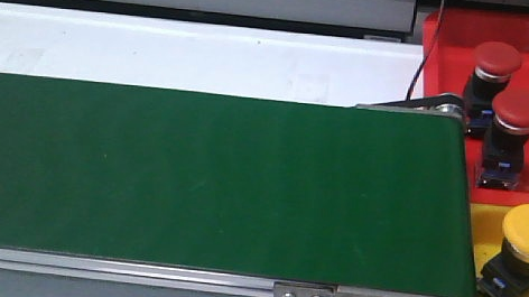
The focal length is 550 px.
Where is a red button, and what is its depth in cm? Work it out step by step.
Pixel: (495, 57)
Opposite edges: (475, 58), (521, 58)
Size in the image = 521 − 475 = 46 px
Real size ≈ 3.5 cm
Depth = focal length × real size / size in the image = 550 × 3.5 / 46 = 41.8 cm
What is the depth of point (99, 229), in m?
0.317
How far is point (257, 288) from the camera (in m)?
0.304
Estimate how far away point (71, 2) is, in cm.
59.7
